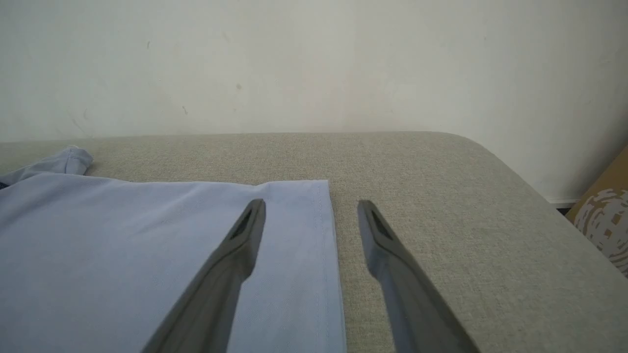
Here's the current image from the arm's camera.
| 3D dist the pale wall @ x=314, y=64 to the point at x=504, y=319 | 17.7 inches. |
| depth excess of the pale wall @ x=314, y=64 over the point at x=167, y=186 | 7.7 inches. |
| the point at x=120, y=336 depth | 6.0 inches. |
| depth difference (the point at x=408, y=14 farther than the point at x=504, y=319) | 9.7 inches. |
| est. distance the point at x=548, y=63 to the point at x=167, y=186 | 27.5 inches. |
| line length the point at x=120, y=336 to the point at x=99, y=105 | 21.4 inches. |
